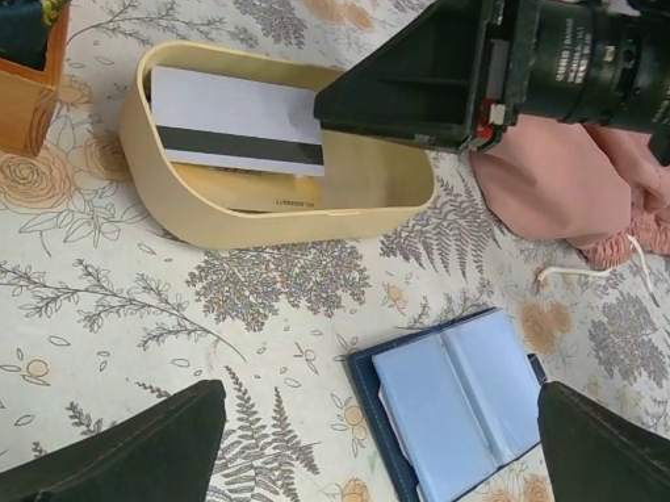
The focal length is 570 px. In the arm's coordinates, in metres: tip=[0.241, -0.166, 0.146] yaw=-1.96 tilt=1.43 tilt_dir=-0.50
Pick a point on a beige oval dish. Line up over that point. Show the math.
Beige oval dish: pixel (277, 197)
Where the gripper would land: (191, 488)
Offset right in the image ≈ 0.010 m
Offset up in the image ≈ 0.150 m
Image right, in the arm's axes = (cos(yaw), sin(yaw)) = (cos(-1.96), sin(-1.96)) = (-0.379, -0.925)
Image up, in the arm's axes = (-sin(yaw), cos(yaw)) = (0.925, -0.379)
Move = offset right · image right + offset up · image up = 0.010 · (-0.379, -0.925) + 0.150 · (0.925, -0.379) = (0.135, -0.066) m
New position = tip + move = (0.241, -0.166) + (0.135, -0.066) = (0.376, -0.232) m
Length of the move = √(0.135² + (-0.066)²) = 0.150 m
Lined up before the move (within 0.02 m)? 0.150 ≥ 0.02, so no
